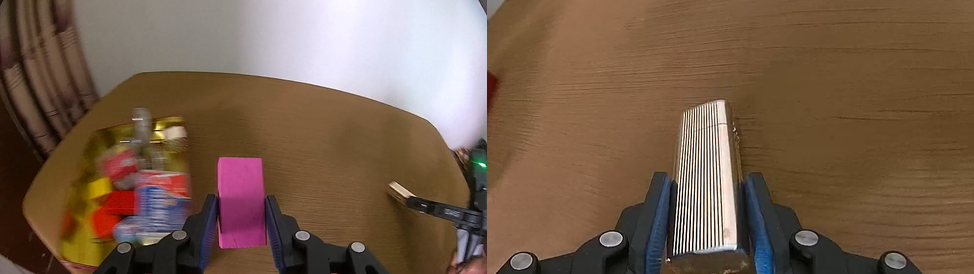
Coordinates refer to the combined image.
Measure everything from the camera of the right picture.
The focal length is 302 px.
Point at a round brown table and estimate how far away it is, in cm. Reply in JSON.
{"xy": [880, 46], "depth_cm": 14.1}
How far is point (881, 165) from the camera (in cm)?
11.3
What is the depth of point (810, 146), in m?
0.14
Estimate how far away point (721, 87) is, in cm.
17.7
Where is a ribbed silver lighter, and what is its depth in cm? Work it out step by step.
Pixel: (706, 178)
Opposite edges: (674, 187), (740, 187)
Size in the image = 740 − 674 = 66 px
Real size ≈ 2.6 cm
Distance = focal length × real size / size in the image = 302 × 2.6 / 66 = 11.9 cm
